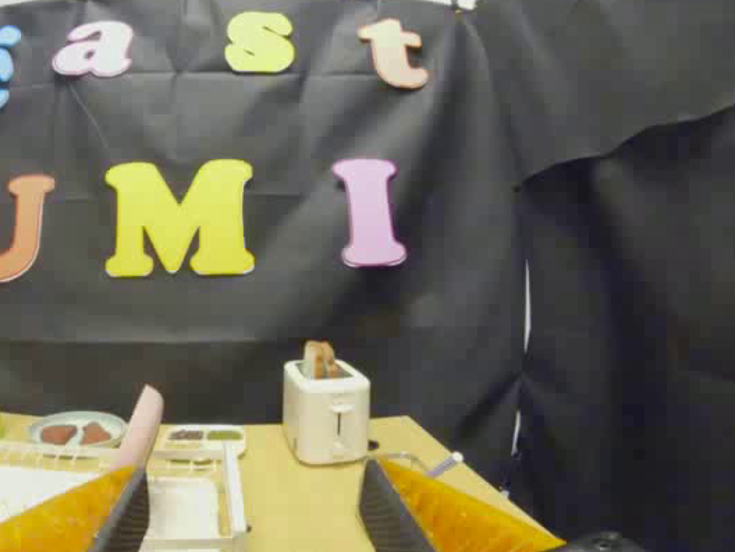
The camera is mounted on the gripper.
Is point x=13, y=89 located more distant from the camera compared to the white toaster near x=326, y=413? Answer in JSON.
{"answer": true}
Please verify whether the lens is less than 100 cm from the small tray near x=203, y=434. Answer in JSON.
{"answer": true}
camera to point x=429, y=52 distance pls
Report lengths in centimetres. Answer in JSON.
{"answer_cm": 120.4}
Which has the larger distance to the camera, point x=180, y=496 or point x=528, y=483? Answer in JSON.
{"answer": "point x=528, y=483"}
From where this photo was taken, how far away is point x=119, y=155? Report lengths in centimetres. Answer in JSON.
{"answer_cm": 92.5}
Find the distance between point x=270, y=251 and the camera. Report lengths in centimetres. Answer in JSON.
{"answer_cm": 103.0}
